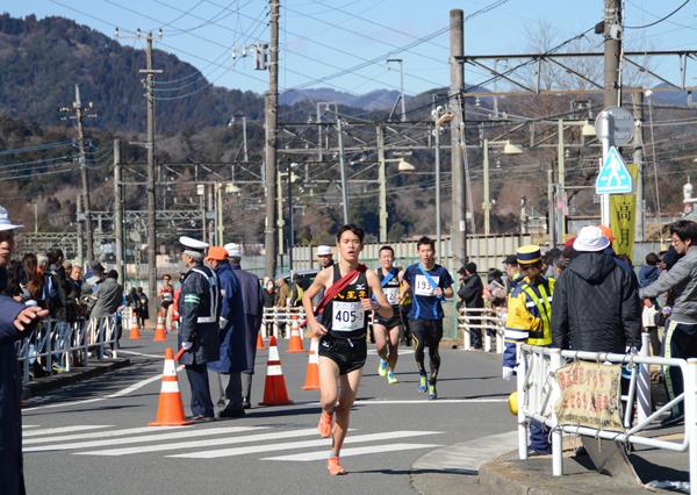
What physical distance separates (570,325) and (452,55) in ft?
77.0

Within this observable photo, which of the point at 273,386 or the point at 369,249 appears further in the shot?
the point at 369,249

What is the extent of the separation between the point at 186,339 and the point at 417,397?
408cm

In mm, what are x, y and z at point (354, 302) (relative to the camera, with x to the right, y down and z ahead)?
(51, 438, 11938)

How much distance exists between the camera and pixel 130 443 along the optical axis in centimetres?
1395

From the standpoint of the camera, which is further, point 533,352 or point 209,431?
point 209,431

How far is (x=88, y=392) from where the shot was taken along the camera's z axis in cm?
2134

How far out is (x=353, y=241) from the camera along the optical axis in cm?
1190

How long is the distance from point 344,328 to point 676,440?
12.1ft

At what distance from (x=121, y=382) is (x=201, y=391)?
7.61 metres

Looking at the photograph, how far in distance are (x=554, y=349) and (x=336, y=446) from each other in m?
2.18

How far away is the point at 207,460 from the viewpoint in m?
12.5

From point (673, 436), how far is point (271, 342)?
9.67 metres

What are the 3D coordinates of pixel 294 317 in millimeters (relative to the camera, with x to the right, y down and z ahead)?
(-1541, 2005, 42906)

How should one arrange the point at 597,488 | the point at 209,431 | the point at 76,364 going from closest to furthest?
the point at 597,488
the point at 209,431
the point at 76,364

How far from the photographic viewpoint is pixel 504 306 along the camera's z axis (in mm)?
29625

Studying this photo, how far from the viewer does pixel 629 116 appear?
18312 millimetres

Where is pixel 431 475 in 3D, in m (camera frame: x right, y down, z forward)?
(0.64, 1.76, 11.59)

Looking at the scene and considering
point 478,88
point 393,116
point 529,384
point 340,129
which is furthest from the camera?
point 393,116

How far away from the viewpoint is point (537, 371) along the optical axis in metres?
10.9

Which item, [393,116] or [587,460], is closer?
[587,460]

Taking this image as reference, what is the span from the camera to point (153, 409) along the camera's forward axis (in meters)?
17.8

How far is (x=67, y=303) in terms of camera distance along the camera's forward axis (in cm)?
2495
